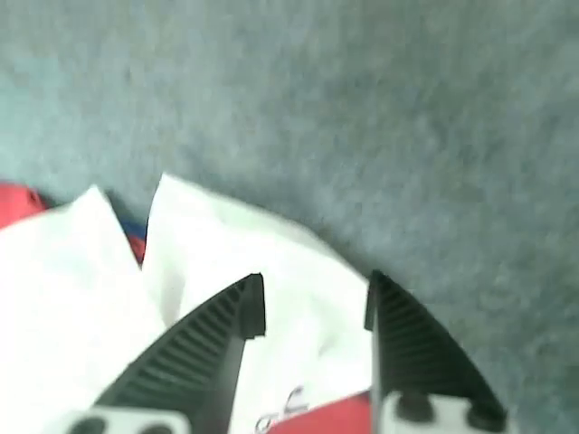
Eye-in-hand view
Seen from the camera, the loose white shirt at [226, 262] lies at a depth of 184 mm.
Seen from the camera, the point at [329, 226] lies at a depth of 215 mm.
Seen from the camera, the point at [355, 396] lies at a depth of 201 mm.
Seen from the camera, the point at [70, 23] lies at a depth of 235 mm.
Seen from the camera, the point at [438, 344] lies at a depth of 95 mm.
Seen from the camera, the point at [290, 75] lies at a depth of 213 mm.
